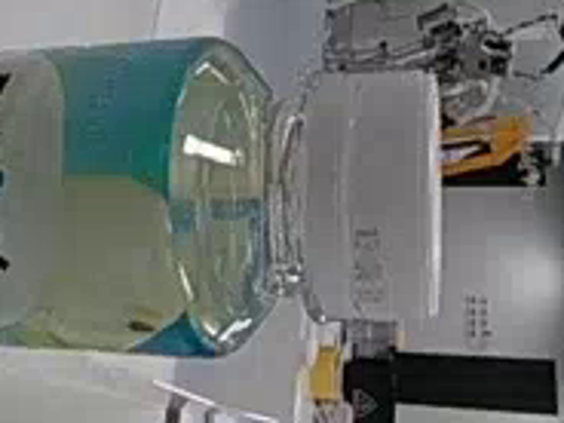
**Would you say the spot at (504, 213) is behind the spot at (4, 271), depth-wise, from the camera's view? Reply YES or NO.**
YES.

**The spot at (265, 354) or the spot at (458, 26), which one's closer?**
The spot at (265, 354).

**What's the range from the camera to the spot at (534, 311) (centimeters)?**
783 cm.

**For the log: distance between the spot at (504, 213) and the spot at (522, 197) (centimeters)?**
28 cm.

**Distance of the spot at (522, 197) from the lens (centimeters)?**
803 cm.

**I want to know how far the spot at (519, 243) is from the camera. Report lengths in centimeters.**
796 cm.

**Calculate the distance from the spot at (534, 311) to the spot at (4, 271). Report lengths in centimeters.**
837 cm.

